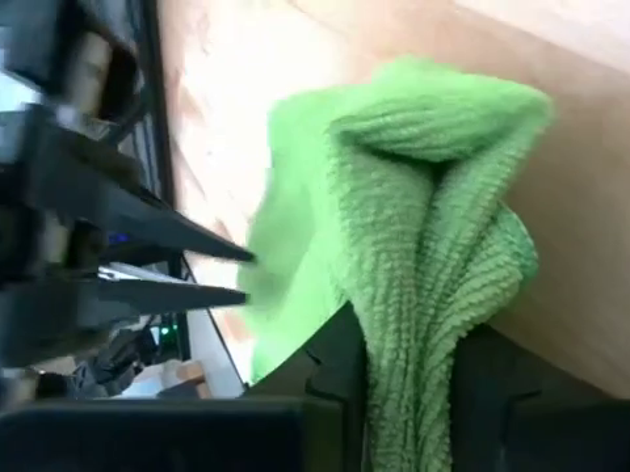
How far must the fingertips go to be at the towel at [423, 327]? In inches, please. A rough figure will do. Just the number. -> 1
